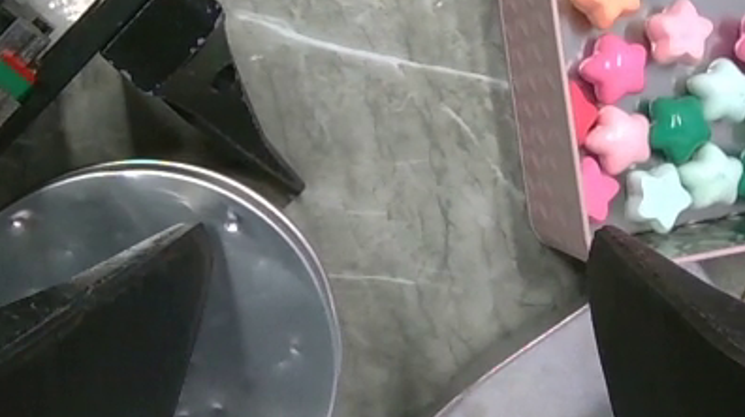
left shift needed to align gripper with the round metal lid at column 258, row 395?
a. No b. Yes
b. Yes
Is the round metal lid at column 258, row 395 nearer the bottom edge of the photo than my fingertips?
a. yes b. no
a. yes
